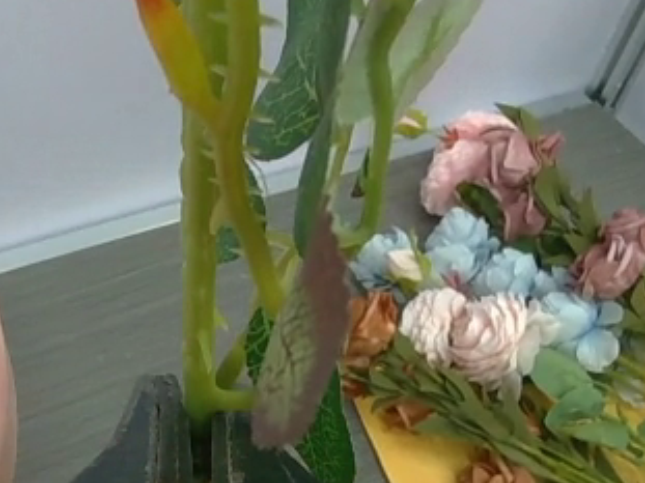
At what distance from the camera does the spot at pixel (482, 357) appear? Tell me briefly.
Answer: Roughly 54.8 cm.
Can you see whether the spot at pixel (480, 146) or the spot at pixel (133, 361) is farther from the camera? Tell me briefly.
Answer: The spot at pixel (480, 146) is more distant.
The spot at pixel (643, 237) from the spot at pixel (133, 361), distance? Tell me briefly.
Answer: 36.8 cm
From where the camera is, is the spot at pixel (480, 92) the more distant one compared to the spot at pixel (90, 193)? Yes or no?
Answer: Yes.
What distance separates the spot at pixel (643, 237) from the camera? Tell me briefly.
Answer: That's 59.4 cm.
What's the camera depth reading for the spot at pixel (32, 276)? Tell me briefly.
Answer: That's 61.6 cm.
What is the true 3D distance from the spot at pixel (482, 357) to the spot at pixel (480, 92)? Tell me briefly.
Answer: Close to 36.7 cm.
